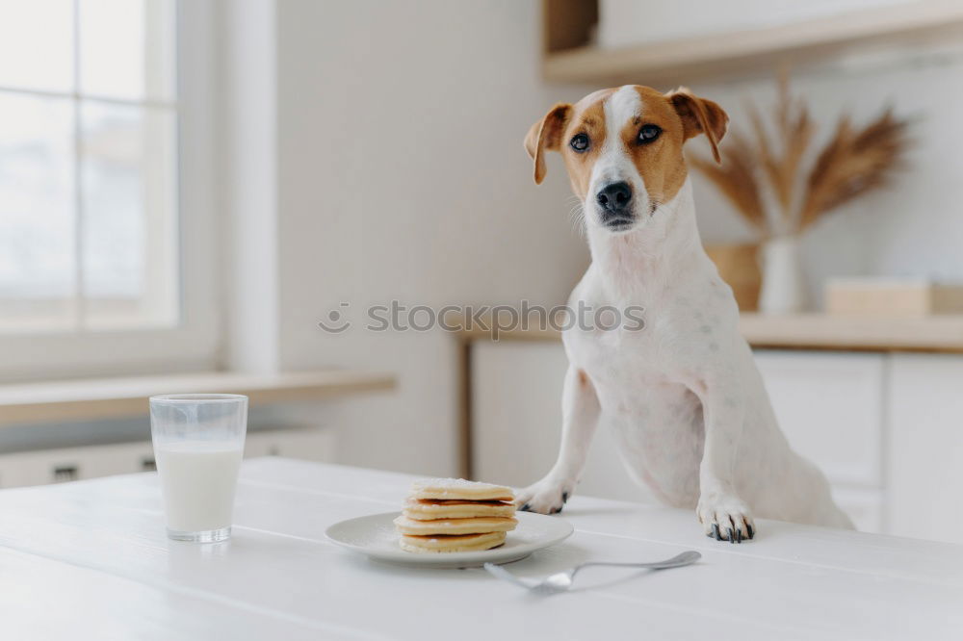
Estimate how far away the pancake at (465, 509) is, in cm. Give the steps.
Endpoints: (403, 510), (515, 510)
Real size ~ 8.9 cm
Size in pixels = 515 - 403 = 112 px
Focal length ~ 1050 px
Depth = focal length * real size / size in pixels = 1050 * 8.9 / 112 = 83.4 cm
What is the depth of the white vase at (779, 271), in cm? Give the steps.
Endpoints: (782, 237), (782, 314)
Real size ~ 18.8 cm
Size in pixels = 314 - 237 = 77 px
Depth = focal length * real size / size in pixels = 1050 * 18.8 / 77 = 256.4 cm
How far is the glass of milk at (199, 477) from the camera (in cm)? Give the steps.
Endpoints: (199, 394), (199, 542)
Real size ~ 12.9 cm
Size in pixels = 542 - 394 = 148 px
Depth = focal length * real size / size in pixels = 1050 * 12.9 / 148 = 91.5 cm
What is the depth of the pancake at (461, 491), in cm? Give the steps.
Endpoints: (411, 489), (513, 491)
Real size ~ 8.1 cm
Size in pixels = sqrt((513 - 411)**2 + (491 - 489)**2) = 102 px
Depth = focal length * real size / size in pixels = 1050 * 8.1 / 102 = 83.4 cm
